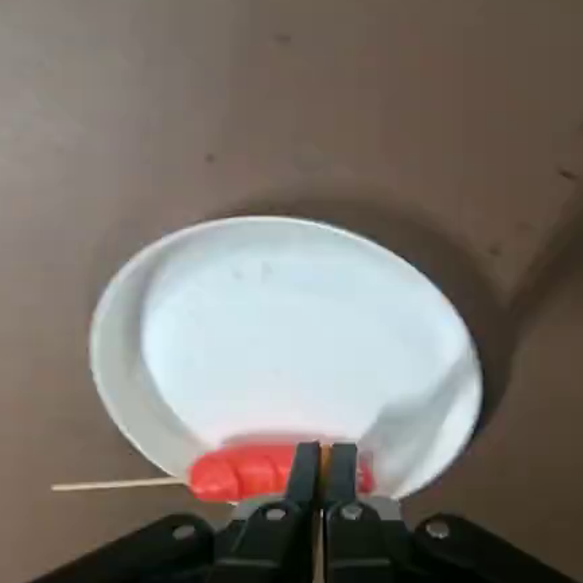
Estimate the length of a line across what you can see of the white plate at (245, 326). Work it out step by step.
Actual size ≈ 17.8 cm
Edges: (90, 335), (478, 368)
Size in the image = sqrt((478 - 90)^2 + (368 - 335)^2) = 389 px
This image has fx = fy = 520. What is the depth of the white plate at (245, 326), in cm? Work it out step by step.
Depth = focal length * actual size / size in the image = 520 * 17.8 / 389 = 23.8 cm
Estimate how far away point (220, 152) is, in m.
0.211
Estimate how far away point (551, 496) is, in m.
0.301
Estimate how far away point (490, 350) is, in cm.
25.2
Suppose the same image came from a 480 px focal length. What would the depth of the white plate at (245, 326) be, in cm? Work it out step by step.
Depth = focal length * actual size / size in the image = 480 * 17.8 / 389 = 22.0 cm
